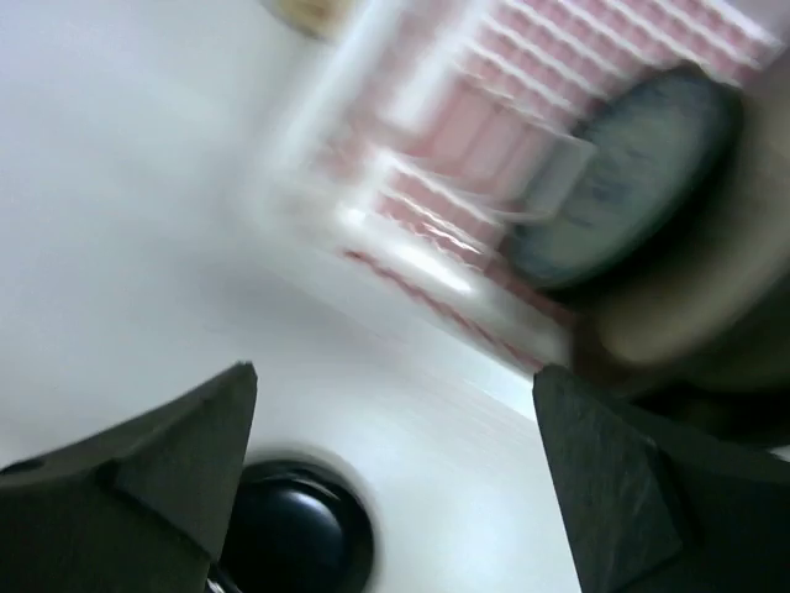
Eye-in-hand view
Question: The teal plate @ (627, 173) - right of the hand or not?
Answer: Yes

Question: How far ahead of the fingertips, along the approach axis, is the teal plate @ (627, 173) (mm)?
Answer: 137 millimeters

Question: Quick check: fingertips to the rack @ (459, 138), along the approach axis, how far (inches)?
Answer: 7.8 inches

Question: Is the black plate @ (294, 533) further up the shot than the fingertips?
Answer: No

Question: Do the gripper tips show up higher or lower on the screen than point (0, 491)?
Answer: Higher

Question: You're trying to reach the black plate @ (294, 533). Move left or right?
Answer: Left

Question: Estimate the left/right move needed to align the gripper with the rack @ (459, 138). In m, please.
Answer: Right: 0.040 meters

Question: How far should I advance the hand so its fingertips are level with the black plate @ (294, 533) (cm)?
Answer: 2.8 centimeters

